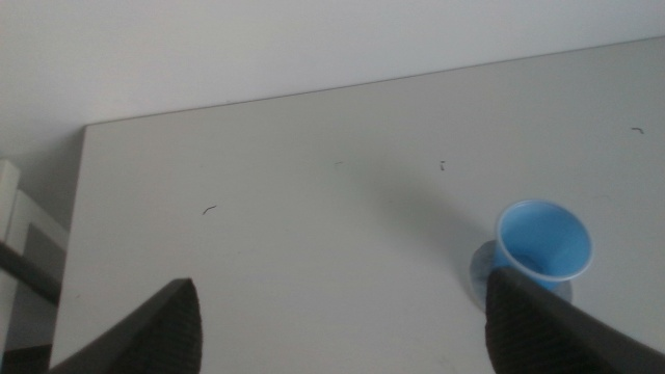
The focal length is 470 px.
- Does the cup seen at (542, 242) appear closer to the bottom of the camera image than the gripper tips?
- No.
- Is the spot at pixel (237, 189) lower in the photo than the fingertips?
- No.
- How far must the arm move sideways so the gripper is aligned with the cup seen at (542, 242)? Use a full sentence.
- Compared with the fingertips, the cup seen at (542, 242) sits off to the side by 17.5 centimeters to the right.
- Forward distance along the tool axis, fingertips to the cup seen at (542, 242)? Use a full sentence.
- Measured along the approach axis, the fingertips are short of the cup seen at (542, 242) by 25.4 centimeters.
